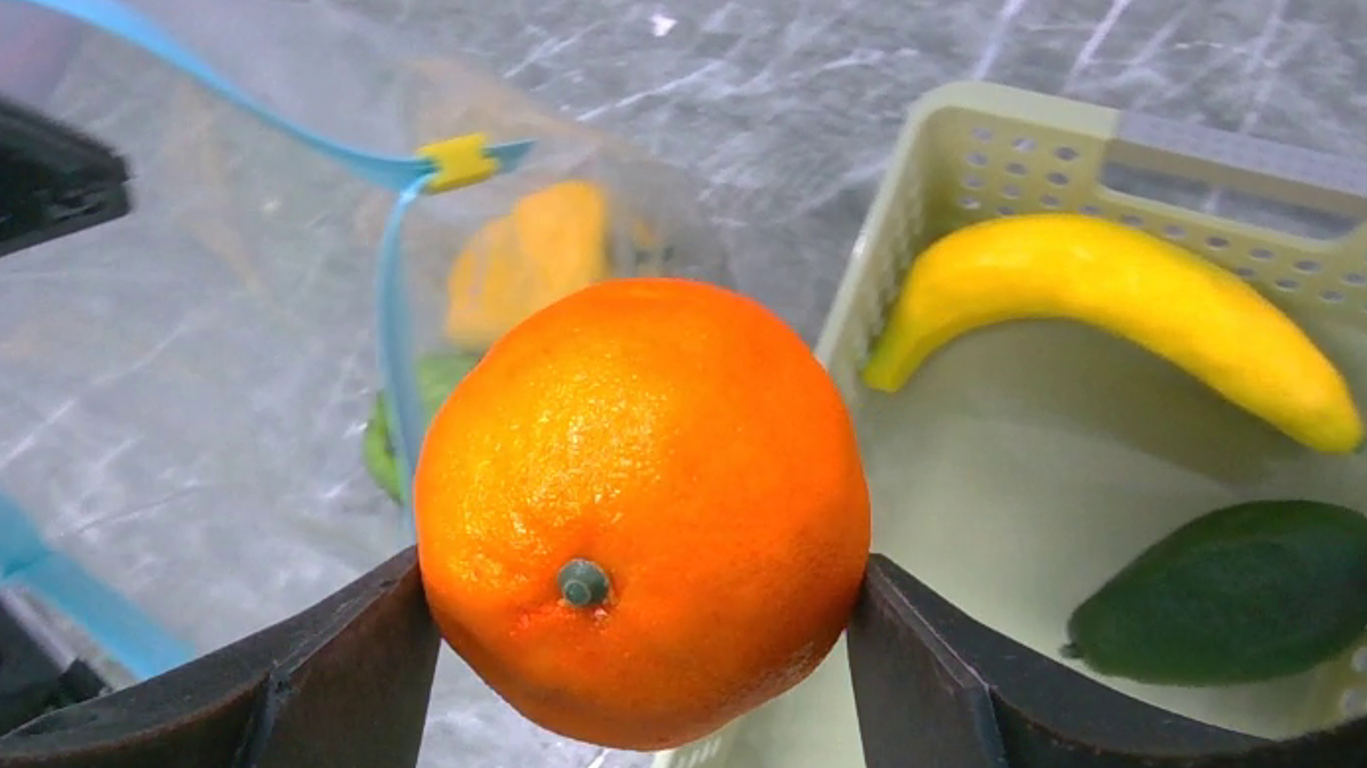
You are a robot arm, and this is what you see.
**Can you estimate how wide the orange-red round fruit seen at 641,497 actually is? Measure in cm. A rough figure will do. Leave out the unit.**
7

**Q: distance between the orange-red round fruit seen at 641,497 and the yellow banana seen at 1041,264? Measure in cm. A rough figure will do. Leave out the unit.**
23

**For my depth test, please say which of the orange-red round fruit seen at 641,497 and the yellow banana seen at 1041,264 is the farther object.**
yellow banana

